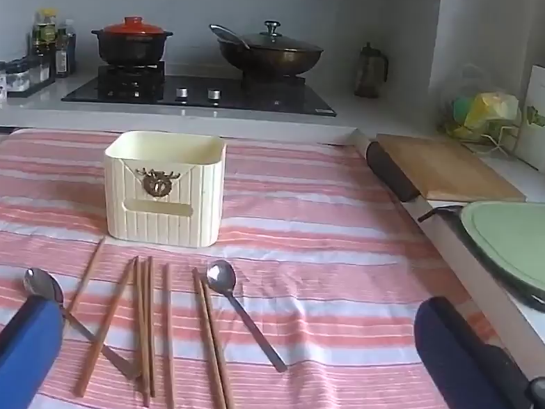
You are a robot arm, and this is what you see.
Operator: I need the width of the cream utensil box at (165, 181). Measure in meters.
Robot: 0.158 m
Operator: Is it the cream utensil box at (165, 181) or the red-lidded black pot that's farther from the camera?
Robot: the red-lidded black pot
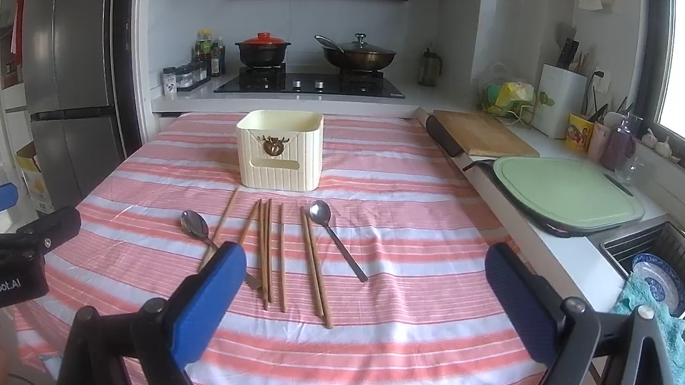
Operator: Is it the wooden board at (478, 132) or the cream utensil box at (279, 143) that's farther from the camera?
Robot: the wooden board
